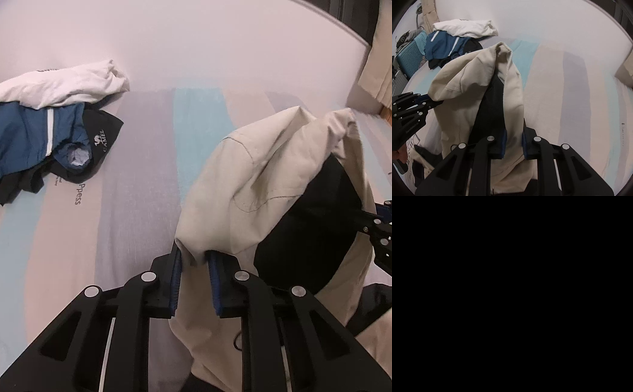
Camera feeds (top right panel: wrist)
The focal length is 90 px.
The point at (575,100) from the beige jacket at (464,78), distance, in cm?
~35.9 centimetres
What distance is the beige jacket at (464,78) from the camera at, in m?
~0.106 metres
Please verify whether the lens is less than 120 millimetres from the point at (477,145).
yes
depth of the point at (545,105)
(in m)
~0.295 metres
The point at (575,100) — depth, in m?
~0.305 metres
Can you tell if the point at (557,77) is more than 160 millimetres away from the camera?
yes
